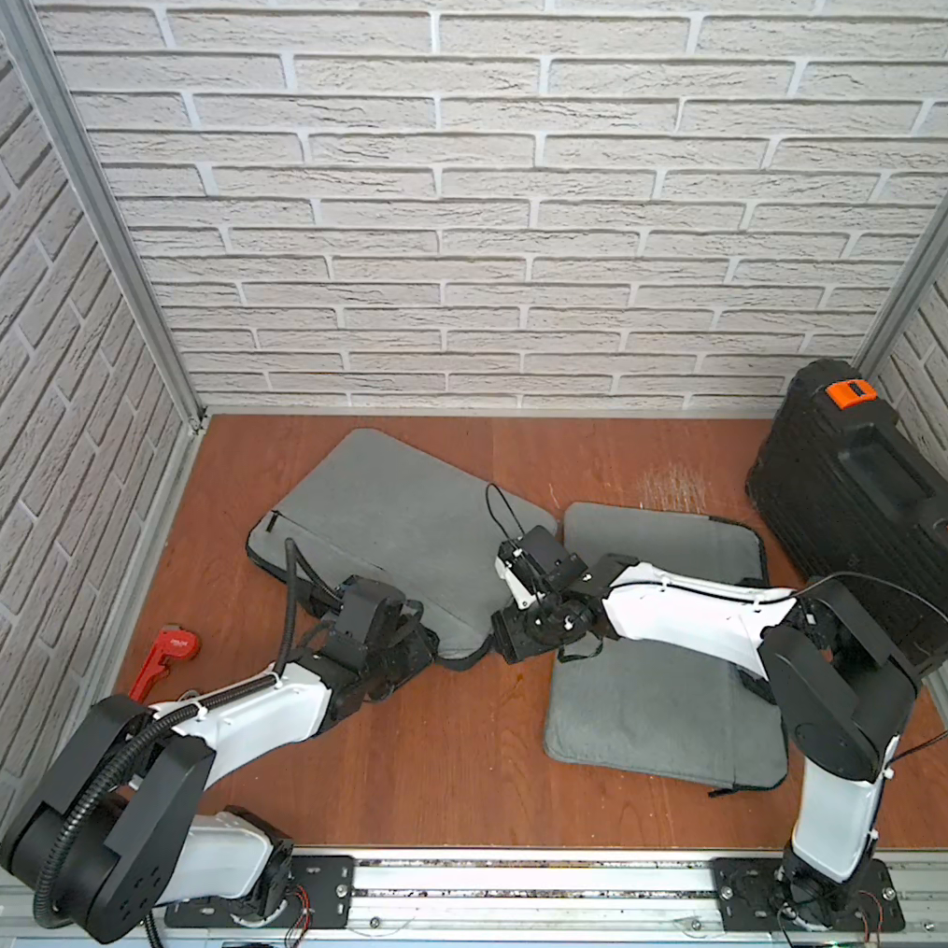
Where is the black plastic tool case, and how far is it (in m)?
(843, 492), 0.877 m
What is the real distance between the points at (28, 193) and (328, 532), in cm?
56.8
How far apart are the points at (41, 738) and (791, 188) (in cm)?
124.0
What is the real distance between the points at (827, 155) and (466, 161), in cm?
48.7
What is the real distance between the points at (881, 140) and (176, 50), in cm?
89.9
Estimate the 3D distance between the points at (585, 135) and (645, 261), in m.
0.226
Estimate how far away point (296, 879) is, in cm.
75.8
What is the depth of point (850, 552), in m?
0.887
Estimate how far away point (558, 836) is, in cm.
79.7
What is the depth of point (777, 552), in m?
1.042
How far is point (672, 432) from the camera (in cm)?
121.5
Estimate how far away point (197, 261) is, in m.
1.040
